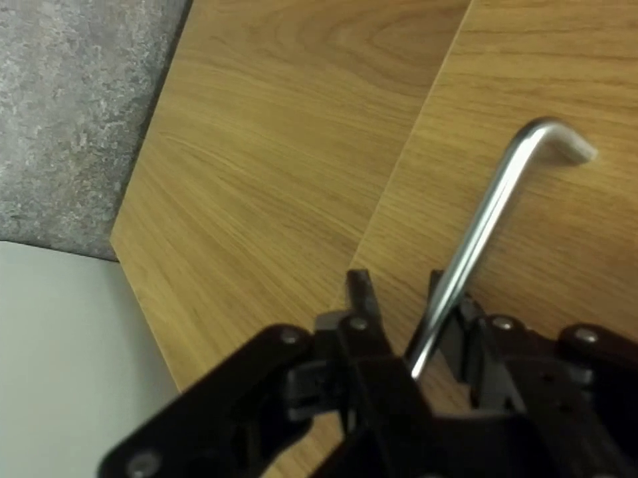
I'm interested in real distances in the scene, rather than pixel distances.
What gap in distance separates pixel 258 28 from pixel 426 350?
417mm

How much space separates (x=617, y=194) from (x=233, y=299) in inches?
11.39

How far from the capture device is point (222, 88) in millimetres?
512

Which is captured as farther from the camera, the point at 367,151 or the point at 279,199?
the point at 279,199

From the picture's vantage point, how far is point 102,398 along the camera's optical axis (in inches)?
18.31

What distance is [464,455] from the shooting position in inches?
3.32

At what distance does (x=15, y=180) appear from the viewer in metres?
0.728

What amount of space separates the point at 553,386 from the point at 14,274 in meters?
0.712

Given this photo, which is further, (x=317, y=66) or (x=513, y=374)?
(x=317, y=66)

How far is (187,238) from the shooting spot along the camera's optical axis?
0.486 metres

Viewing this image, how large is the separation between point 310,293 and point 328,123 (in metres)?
0.122

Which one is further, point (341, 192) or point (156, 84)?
point (156, 84)

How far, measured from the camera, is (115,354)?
546 mm

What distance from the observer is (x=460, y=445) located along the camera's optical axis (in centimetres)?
8.7

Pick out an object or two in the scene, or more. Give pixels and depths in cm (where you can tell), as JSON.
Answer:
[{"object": "metal handle", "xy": [476, 239], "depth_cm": 14.6}, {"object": "drawer", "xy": [624, 265]}]

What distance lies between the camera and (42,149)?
733mm

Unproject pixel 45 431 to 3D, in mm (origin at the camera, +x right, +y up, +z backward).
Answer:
(-228, -161, -401)

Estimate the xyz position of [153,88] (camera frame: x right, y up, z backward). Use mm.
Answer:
(-270, 245, -785)
